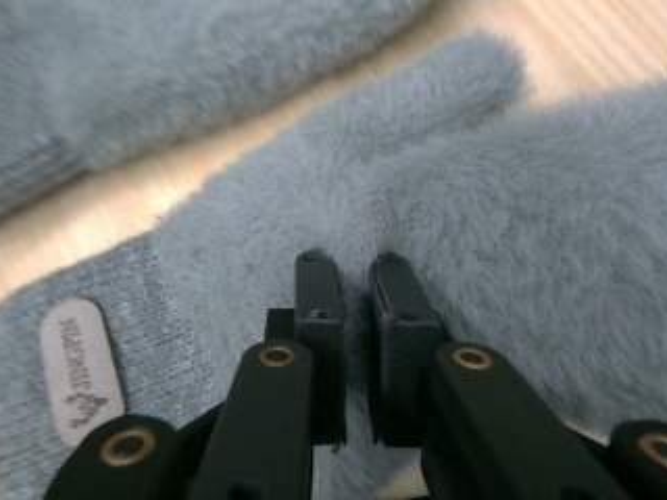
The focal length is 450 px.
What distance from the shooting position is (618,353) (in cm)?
9.1

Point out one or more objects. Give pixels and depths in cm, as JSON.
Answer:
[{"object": "label", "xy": [82, 369], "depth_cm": 11.2}]

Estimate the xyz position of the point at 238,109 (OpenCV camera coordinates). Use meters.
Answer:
(-0.033, -0.048, 0.153)

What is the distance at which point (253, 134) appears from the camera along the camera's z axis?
0.163 m

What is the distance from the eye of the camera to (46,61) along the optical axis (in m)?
0.142

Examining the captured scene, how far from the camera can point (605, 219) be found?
3.82 inches

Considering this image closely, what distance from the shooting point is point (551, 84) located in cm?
15.9

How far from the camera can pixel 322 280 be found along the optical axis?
0.285 ft

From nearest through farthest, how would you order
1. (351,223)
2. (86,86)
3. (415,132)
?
(351,223), (415,132), (86,86)

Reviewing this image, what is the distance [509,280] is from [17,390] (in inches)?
5.50

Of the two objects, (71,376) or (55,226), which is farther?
(55,226)

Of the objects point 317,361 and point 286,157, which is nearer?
point 317,361

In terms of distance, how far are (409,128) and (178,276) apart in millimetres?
69

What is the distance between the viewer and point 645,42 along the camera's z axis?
0.161m

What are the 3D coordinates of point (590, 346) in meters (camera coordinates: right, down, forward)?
(0.051, 0.019, 0.093)

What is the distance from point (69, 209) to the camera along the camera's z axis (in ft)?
0.524

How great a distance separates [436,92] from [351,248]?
0.166ft
